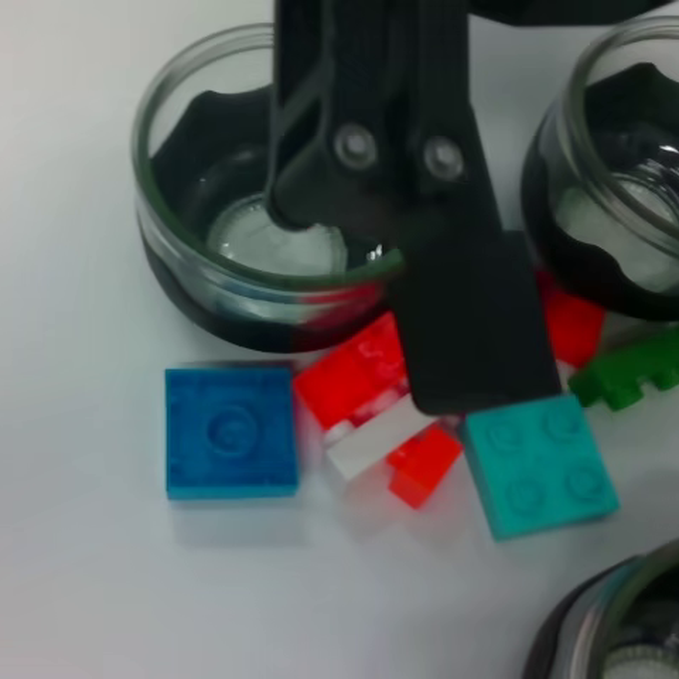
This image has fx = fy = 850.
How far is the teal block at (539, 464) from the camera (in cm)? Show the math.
Real size ≈ 3.2 cm
Opposite edges: (474, 480), (599, 451)
Size in pixels = sqrt((599 - 474)^2 + (480 - 451)^2) = 128 px
Depth = focal length * real size / size in pixels = 850 * 3.2 / 128 = 21.2 cm
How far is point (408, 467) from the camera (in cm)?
20.8
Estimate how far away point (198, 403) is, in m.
0.209
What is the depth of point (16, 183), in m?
0.240
